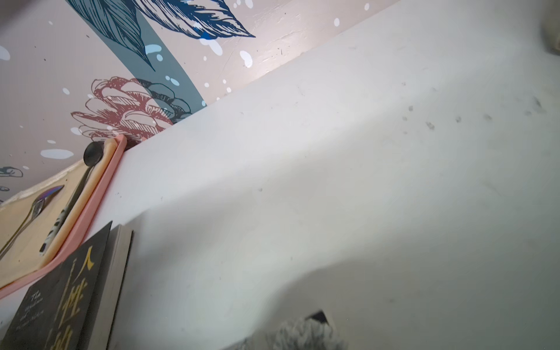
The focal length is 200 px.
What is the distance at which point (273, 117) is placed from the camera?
264mm

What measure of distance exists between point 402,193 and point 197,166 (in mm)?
239

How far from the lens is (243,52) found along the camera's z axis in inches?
13.68

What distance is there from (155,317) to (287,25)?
15.71 inches

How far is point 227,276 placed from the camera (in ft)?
0.515

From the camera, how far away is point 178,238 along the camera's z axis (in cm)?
20.4

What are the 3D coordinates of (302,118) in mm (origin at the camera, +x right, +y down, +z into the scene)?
(30, -61, 229)

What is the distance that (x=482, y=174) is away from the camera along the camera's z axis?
4.93 inches

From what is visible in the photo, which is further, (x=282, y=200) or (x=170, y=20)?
(x=170, y=20)

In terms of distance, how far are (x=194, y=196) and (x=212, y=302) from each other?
0.114 metres

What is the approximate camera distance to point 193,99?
393 millimetres

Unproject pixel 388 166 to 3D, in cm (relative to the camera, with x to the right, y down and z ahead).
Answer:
(8.7, -0.7, 15.3)

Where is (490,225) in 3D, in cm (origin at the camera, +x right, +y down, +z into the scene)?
(12.2, 2.7, 11.2)

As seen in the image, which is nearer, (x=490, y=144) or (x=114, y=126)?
(x=490, y=144)

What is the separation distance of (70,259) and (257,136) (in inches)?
10.62

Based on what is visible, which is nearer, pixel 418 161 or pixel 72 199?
pixel 418 161

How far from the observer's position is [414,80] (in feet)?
0.629

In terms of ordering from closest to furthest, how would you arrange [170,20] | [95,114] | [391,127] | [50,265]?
[391,127] → [50,265] → [170,20] → [95,114]

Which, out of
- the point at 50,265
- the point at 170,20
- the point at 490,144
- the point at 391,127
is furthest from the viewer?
the point at 170,20

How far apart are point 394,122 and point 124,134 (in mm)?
512

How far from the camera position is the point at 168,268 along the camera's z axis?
0.190 metres

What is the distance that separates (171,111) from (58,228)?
0.255m

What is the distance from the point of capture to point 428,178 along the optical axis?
0.449 feet
